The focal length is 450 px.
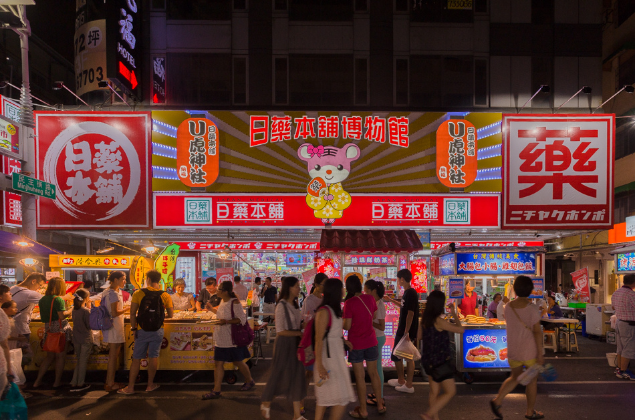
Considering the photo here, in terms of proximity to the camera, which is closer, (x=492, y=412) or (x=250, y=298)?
(x=492, y=412)

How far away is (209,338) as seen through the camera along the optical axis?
8.55 meters

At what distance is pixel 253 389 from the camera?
7.64m

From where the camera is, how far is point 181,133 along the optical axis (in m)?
12.7

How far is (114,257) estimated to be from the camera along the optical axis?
10.5 meters

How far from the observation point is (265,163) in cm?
1295

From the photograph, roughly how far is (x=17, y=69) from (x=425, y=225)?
2454 cm

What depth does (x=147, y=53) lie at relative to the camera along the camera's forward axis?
16531 mm

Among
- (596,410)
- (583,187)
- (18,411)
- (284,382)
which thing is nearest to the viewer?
(18,411)

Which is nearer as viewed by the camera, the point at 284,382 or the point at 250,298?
the point at 284,382

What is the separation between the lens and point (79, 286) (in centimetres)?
1089

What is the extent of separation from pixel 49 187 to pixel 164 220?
10.4 feet

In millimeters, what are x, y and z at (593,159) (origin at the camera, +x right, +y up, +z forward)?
(7837, 1440, 12664)

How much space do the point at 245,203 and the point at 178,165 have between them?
220cm

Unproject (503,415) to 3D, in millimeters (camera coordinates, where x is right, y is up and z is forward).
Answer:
(2621, -2899, 6289)

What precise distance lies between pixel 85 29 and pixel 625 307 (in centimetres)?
1765

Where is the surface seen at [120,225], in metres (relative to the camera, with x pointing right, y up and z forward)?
(-5.44, -0.43, 12.35)

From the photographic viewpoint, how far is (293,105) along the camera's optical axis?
669 inches

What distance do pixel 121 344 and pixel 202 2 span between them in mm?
13787

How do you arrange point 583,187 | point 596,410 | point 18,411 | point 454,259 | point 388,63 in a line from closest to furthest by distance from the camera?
1. point 18,411
2. point 596,410
3. point 454,259
4. point 583,187
5. point 388,63

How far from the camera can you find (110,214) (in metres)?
12.3

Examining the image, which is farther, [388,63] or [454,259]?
[388,63]

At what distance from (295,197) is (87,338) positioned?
21.6ft
